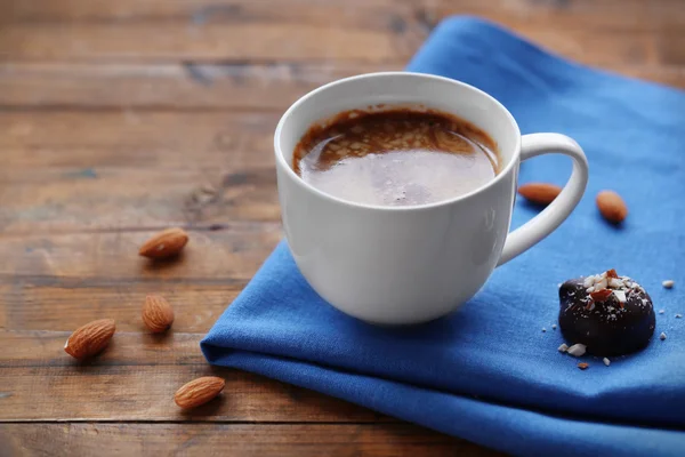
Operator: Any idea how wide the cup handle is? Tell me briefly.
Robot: roughly 2.8 cm
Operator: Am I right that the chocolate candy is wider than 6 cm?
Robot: No.
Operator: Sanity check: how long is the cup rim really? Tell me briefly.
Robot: 9.2 cm end to end.
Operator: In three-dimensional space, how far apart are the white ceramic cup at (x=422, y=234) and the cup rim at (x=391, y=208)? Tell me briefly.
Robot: roughly 1.7 cm
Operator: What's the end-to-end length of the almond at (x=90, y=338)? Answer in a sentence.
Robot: That's around 2.2 cm.
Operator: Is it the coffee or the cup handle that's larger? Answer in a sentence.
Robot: The coffee comes out bigger.
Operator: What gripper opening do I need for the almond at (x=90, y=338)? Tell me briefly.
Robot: Best guess: 1.1 cm.
